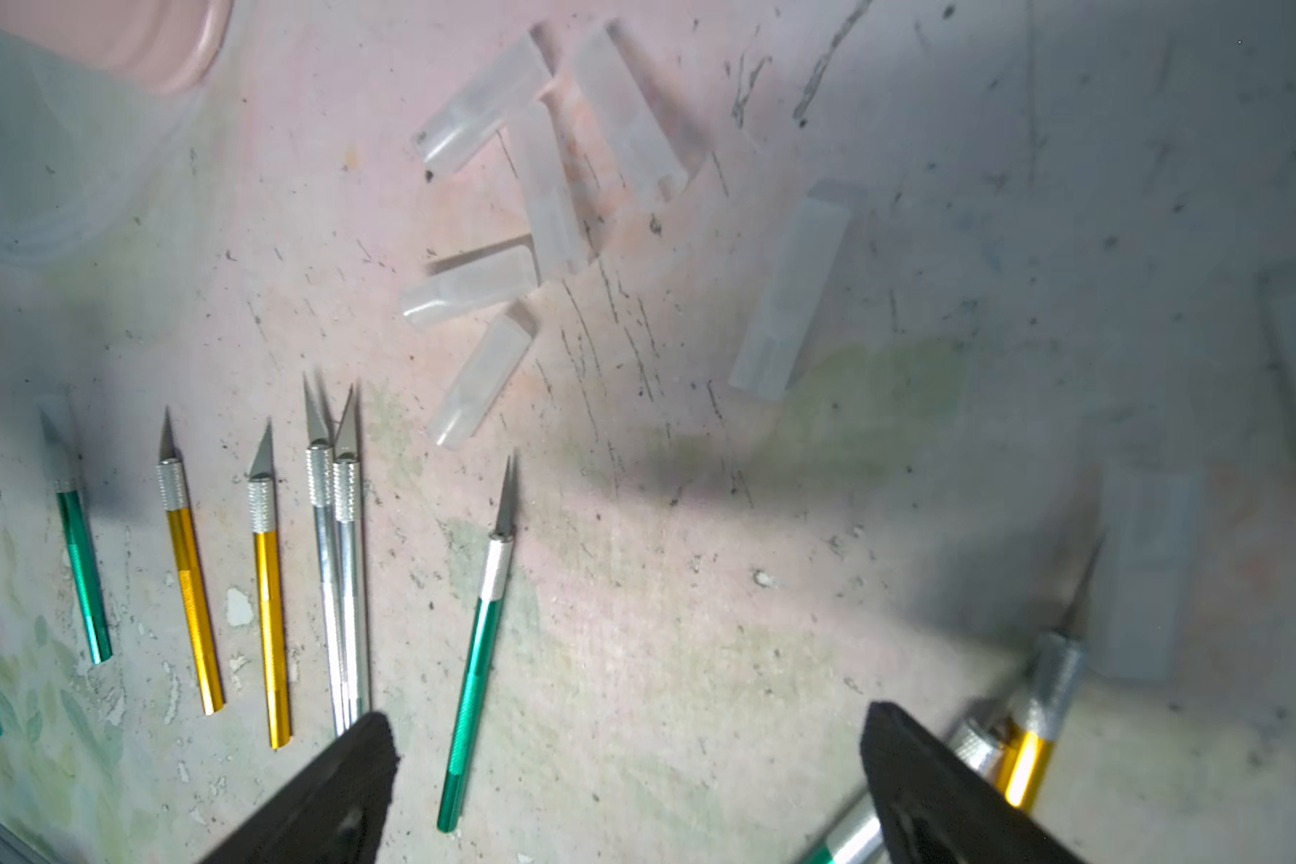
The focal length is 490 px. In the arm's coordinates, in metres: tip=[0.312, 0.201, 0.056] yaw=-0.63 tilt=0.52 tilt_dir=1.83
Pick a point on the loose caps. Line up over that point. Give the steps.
Loose caps: pixel (476, 285)
Spot straight below the gripper: (688, 618)
Offset right in the image ≈ -0.067 m
Offset up in the image ≈ 0.089 m
Image right, in the arm's axes = (cos(yaw), sin(yaw)) = (cos(-0.63), sin(-0.63)) = (0.808, -0.589)
Image up, in the arm's axes = (-sin(yaw), cos(yaw)) = (0.589, 0.808)
Move = offset right × image right + offset up × image up = -0.067 × (0.808, -0.589) + 0.089 × (0.589, 0.808) = (-0.002, 0.111) m
Target = tip + move = (0.312, 0.201) + (-0.002, 0.111) = (0.310, 0.312) m
Distance to move = √((-0.002)² + 0.111²) = 0.111 m
Lined up before the move (within 0.02 m)? 0.111 ≥ 0.02, so no
